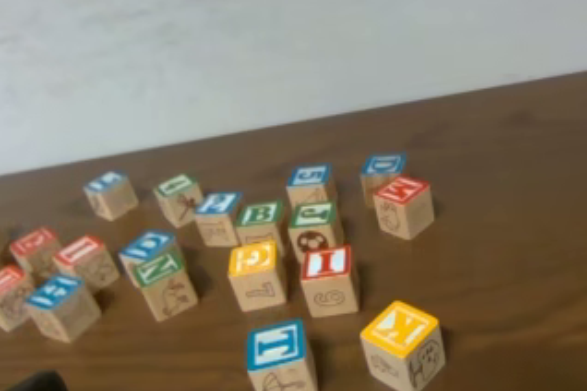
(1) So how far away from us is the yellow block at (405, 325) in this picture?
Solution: 30.2 cm.
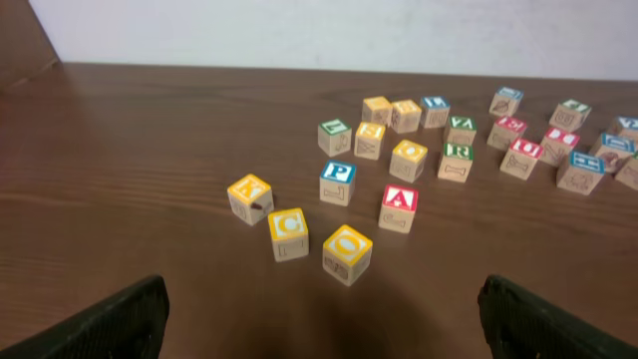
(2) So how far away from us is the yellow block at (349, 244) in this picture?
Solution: 25.4 cm.
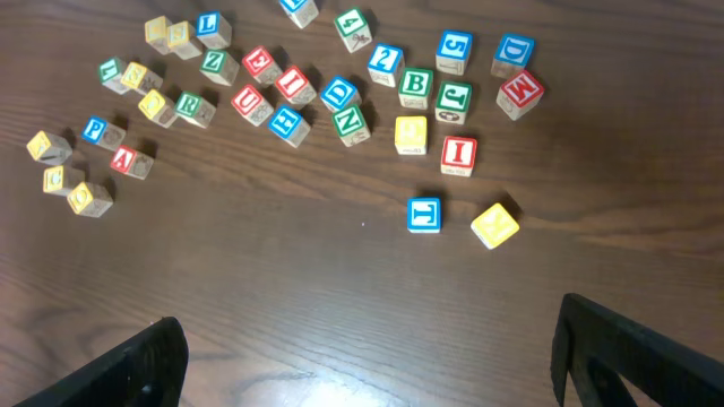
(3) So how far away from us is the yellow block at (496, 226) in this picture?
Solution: 32.8 cm.
